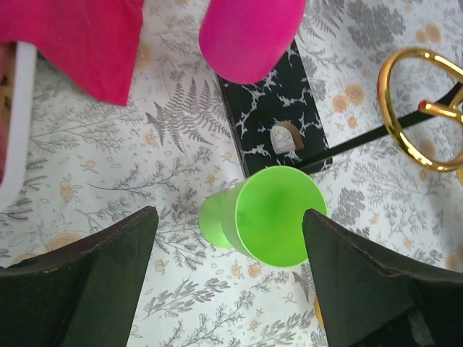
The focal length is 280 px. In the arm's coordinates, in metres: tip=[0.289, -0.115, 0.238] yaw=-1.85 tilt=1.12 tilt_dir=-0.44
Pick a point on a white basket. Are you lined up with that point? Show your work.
White basket: pixel (26, 52)
Going straight down, the gripper lands at: (172, 227)
Offset right in the picture ≈ -0.145 m
Offset up in the picture ≈ 0.145 m
Picture right, in the arm's axes = (cos(yaw), sin(yaw)) = (cos(-1.85), sin(-1.85)) = (-0.276, -0.961)
Picture up, in the arm's axes = (-sin(yaw), cos(yaw)) = (0.961, -0.276)
Move = offset right · picture right + offset up · picture up = -0.145 · (-0.276, -0.961) + 0.145 · (0.961, -0.276) = (0.179, 0.099) m
Target = tip + move = (0.289, -0.115) + (0.179, 0.099) = (0.468, -0.016) m
Distance to move = √(0.179² + 0.099²) = 0.205 m
Lined up (within 0.02 m)? 0.205 ≥ 0.02, so no
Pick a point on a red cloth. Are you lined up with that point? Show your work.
Red cloth: pixel (89, 37)
Going straight down, the gripper lands at: (172, 227)
Offset right in the picture ≈ -0.110 m
Offset up in the picture ≈ 0.210 m
Picture right, in the arm's axes = (cos(yaw), sin(yaw)) = (cos(-1.85), sin(-1.85)) = (-0.276, -0.961)
Picture up, in the arm's axes = (-sin(yaw), cos(yaw)) = (0.961, -0.276)
Move = offset right · picture right + offset up · picture up = -0.110 · (-0.276, -0.961) + 0.210 · (0.961, -0.276) = (0.232, 0.048) m
Target = tip + move = (0.289, -0.115) + (0.232, 0.048) = (0.521, -0.067) m
Distance to move = √(0.232² + 0.048²) = 0.237 m
Lined up (within 0.02 m)? 0.237 ≥ 0.02, so no
